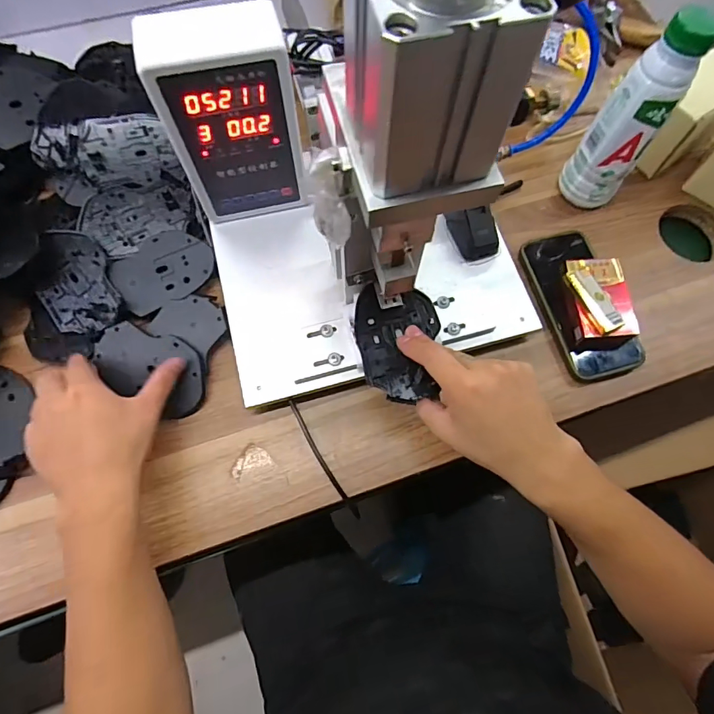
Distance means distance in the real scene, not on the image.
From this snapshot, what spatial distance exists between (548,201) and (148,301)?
46.3 centimetres

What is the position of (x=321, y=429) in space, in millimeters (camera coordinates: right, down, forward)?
(-34, 70, 436)

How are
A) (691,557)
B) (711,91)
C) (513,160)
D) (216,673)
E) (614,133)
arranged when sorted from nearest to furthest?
(691,557), (614,133), (711,91), (513,160), (216,673)

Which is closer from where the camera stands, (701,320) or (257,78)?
(257,78)

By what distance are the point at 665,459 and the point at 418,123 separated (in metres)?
1.18

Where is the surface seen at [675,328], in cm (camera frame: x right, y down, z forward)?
(34.8, -3.2, 47.7)

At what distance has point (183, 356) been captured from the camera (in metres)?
0.43

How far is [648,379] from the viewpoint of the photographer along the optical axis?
46.6 cm

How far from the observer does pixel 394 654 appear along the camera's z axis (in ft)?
1.35

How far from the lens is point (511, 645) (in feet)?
1.45

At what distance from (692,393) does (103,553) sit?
1.10 metres

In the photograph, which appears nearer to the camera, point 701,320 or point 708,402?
point 701,320

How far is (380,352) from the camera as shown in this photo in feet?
1.28

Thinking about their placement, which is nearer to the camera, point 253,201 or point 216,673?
point 253,201

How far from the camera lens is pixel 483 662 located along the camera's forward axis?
0.39 metres

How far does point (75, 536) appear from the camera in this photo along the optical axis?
339mm

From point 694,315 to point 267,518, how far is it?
494 millimetres

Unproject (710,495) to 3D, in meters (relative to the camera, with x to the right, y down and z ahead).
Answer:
(0.804, 0.314, 0.999)

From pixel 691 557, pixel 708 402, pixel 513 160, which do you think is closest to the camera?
pixel 691 557

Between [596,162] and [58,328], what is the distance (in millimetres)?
578

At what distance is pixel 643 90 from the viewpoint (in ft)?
1.27

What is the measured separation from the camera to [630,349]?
0.44 meters
